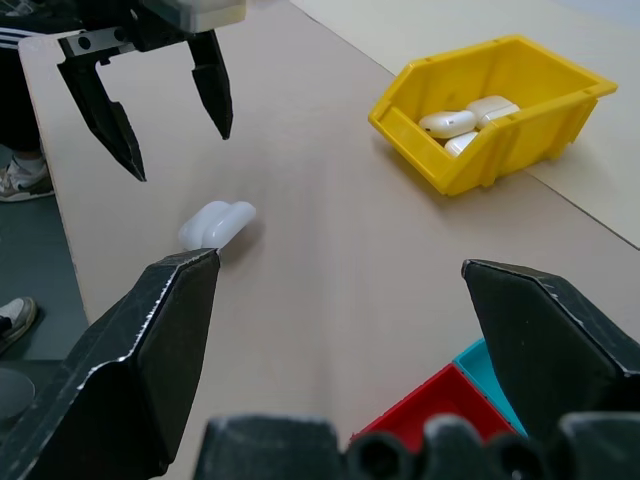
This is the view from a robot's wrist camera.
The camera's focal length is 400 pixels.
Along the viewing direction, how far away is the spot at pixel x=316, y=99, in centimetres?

44.8 centimetres

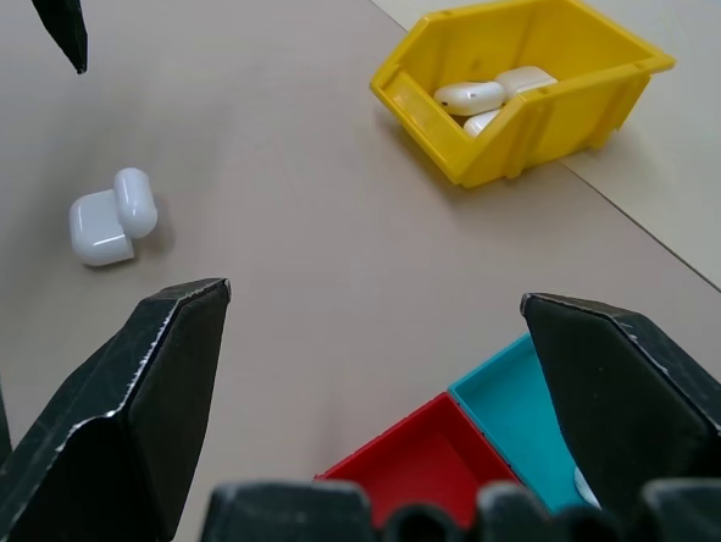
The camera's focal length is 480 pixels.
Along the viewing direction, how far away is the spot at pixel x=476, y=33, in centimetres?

36.4 centimetres

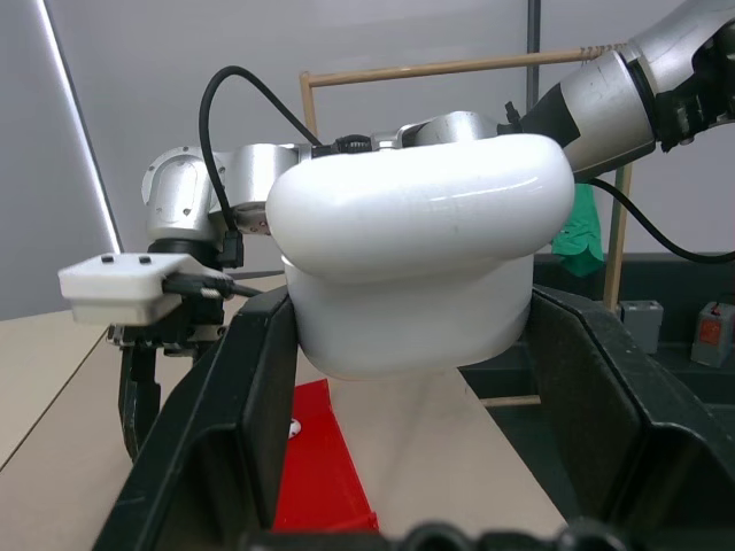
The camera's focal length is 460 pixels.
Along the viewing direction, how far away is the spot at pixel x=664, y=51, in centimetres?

26.1 centimetres

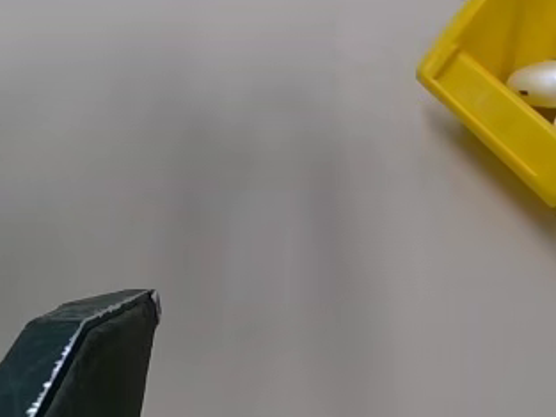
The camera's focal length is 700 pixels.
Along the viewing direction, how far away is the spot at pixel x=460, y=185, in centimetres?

34.8 centimetres

